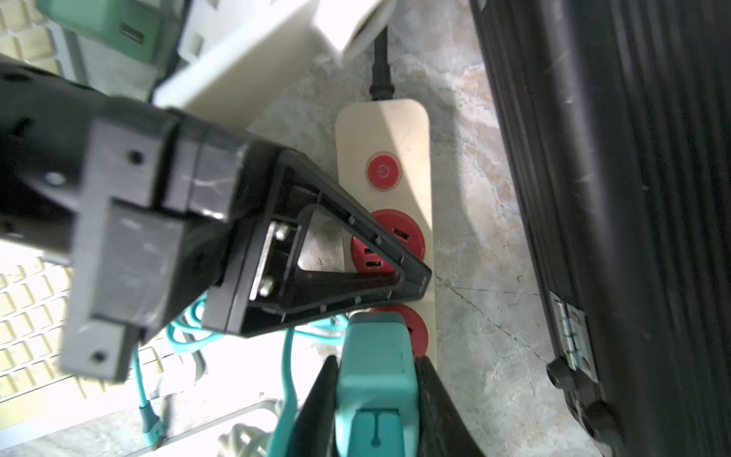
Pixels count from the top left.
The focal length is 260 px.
I want to know how far the teal charger plug located at (375, 379) is from the camera.
A. 77 millimetres B. 164 millimetres
A
How far is the beige power strip located at (381, 130) from where the picture was taken?
A. 88 millimetres B. 124 millimetres
B
How far back from the lens is the black case located at (617, 198)?
A. 88 millimetres B. 245 millimetres C. 147 millimetres
A
For this image, determine the depth of pixel (669, 129).
A. 167 millimetres B. 84 millimetres
B
Report the depth value at pixel (482, 288).
A. 628 millimetres B. 396 millimetres C. 250 millimetres D. 158 millimetres
D
Find the depth of pixel (240, 214).
A. 170 millimetres B. 110 millimetres C. 71 millimetres
C
Who's closer to the camera, pixel (508, 343) or pixel (390, 267)?
A. pixel (508, 343) B. pixel (390, 267)
B
